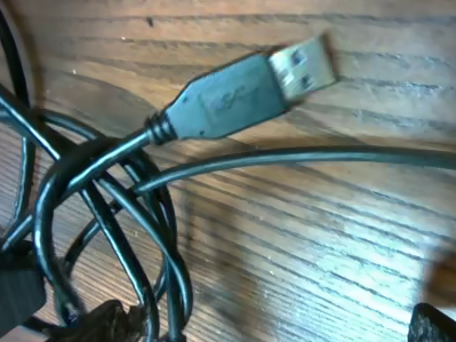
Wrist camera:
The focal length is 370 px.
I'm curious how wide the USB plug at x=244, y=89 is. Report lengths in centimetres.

1.6 centimetres

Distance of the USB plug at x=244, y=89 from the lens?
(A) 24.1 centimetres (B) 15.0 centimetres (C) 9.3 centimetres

(C)

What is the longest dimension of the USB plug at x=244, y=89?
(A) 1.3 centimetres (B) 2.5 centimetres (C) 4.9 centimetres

(C)

